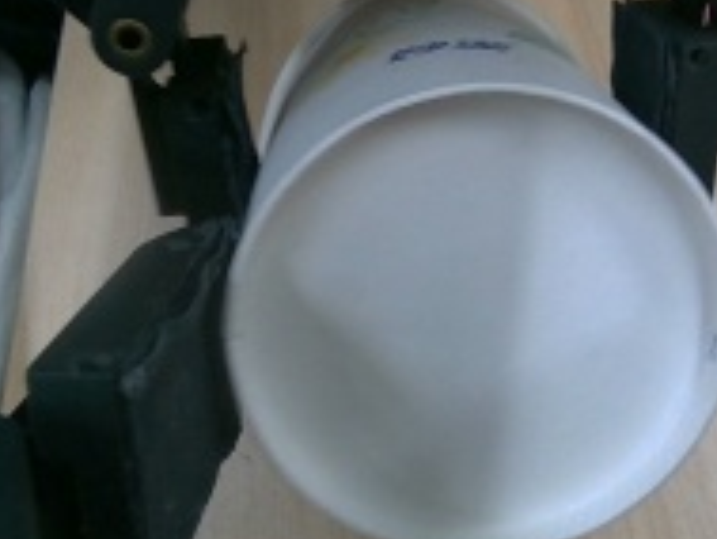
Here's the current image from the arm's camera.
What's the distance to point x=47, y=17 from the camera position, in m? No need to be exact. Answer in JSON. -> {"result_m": 0.30}
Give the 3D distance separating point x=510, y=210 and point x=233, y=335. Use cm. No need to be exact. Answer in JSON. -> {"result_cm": 3}
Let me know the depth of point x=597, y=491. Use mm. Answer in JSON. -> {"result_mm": 83}
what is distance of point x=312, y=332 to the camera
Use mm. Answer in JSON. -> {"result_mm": 82}
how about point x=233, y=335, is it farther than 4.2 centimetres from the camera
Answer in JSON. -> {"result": true}
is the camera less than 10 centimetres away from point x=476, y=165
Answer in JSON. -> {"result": true}
